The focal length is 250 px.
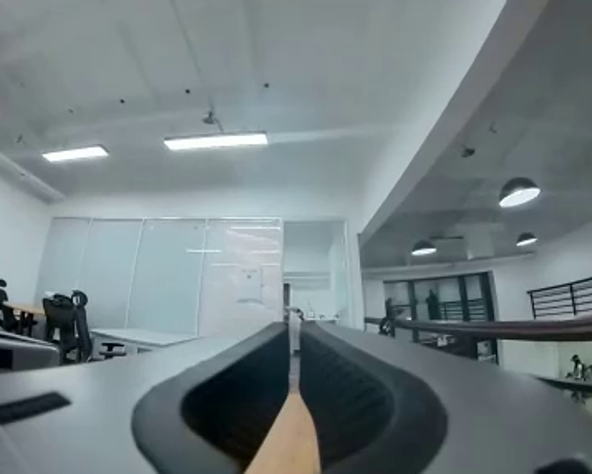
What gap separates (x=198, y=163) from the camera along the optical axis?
4.09m

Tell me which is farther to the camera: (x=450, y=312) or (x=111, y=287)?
(x=450, y=312)

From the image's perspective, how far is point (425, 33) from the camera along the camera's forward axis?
125.9 cm

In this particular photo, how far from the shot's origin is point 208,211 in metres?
3.74

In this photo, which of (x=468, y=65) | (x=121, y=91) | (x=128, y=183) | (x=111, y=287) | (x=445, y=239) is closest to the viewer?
(x=468, y=65)

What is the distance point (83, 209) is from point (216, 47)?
3.80 m

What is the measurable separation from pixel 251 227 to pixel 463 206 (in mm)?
4648

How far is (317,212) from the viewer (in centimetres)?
367.6

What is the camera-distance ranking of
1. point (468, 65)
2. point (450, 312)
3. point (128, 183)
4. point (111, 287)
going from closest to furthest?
1. point (468, 65)
2. point (111, 287)
3. point (128, 183)
4. point (450, 312)

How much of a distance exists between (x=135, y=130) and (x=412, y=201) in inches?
214.53

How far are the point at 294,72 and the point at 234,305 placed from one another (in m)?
3.11

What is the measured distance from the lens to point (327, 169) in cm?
385.9

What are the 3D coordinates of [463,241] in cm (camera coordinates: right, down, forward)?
(379.5, 17.9, 511.8)

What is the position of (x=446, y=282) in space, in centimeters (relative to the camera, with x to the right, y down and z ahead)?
(405.6, 131.7, 623.3)

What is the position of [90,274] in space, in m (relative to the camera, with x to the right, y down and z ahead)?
(-3.376, 0.711, 3.489)

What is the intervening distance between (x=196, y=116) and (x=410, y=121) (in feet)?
9.86

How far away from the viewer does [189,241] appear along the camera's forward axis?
11.819 ft

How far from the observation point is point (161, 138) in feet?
12.06

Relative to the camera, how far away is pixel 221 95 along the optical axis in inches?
116.54

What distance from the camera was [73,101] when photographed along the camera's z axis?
2.80 m

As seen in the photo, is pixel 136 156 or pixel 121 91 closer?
pixel 121 91

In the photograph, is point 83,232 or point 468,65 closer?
point 468,65

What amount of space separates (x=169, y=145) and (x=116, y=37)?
5.007 ft
